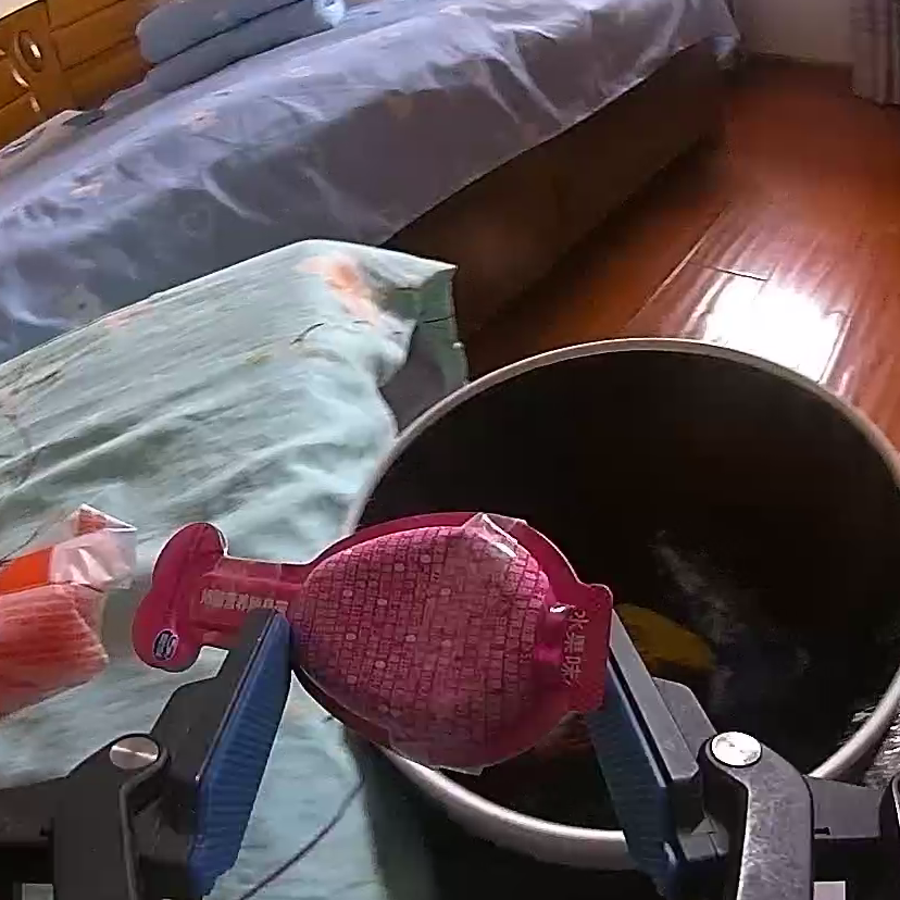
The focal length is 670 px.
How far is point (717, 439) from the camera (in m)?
0.265
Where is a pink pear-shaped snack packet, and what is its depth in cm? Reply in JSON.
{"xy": [446, 638], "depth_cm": 10.4}
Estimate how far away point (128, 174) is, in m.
0.601
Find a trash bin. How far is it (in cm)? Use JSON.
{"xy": [729, 496], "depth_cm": 27.3}
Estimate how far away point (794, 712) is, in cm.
23.9
